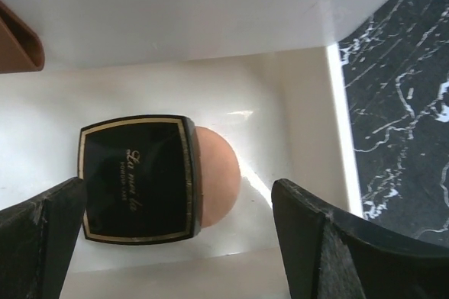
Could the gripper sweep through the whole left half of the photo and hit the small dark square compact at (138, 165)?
yes
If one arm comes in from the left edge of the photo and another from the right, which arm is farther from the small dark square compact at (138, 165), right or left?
right
